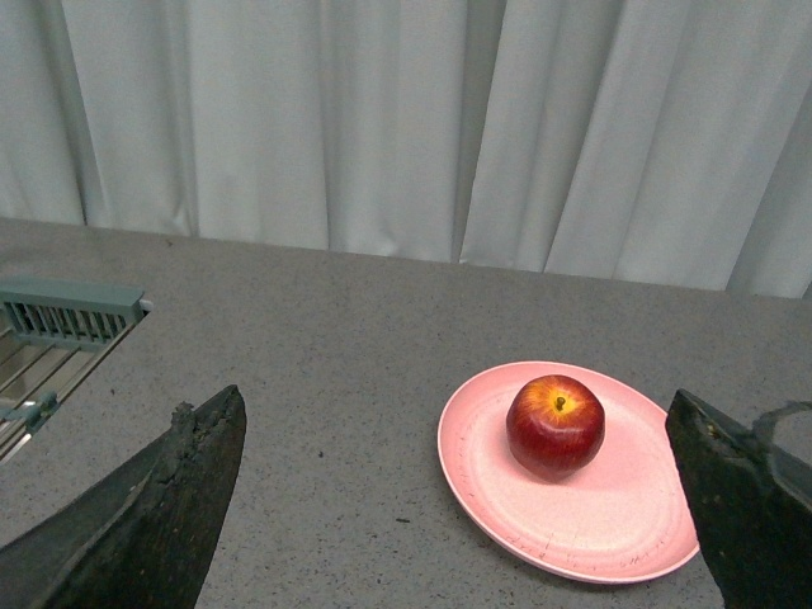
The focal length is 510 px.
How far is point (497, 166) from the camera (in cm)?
66.9
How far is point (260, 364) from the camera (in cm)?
54.5
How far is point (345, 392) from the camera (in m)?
0.51
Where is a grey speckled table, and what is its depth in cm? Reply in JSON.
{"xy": [331, 344], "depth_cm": 58.0}
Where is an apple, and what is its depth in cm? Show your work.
Pixel: (557, 425)
Endpoints: (523, 464), (585, 387)
Size in pixels = √((585 − 523)² + (464 − 387)²) = 99 px
Real size ≈ 8.1 cm
Distance from the camera = focal length × real size / size in pixels = 510 × 8.1 / 99 = 41.7 cm
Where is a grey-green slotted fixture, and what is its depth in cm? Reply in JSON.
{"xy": [70, 311], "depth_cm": 64.5}
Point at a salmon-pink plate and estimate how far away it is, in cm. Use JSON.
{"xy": [596, 520], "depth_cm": 39.9}
